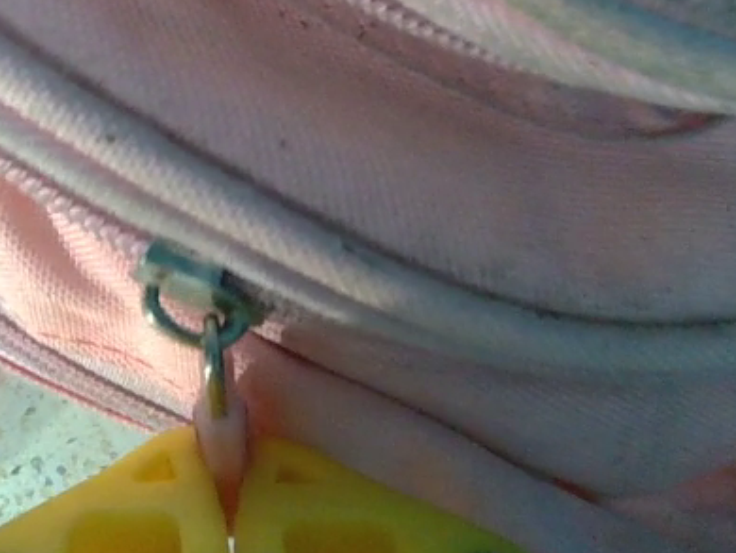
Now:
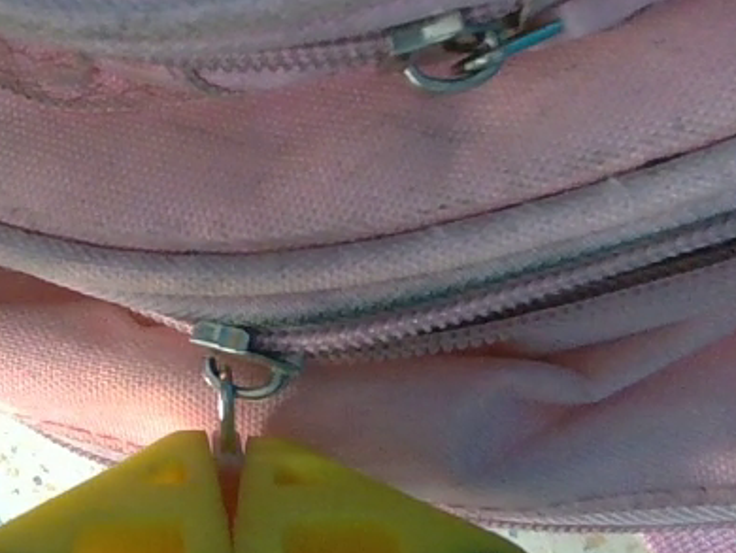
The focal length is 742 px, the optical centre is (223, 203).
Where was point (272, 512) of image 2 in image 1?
on the gripper
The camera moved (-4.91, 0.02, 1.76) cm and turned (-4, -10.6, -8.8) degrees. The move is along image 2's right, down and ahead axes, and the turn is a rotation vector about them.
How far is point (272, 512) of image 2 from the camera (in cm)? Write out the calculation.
In image 1: it moves with the camera, so can't triangulate
Depth ~ 7.1 cm
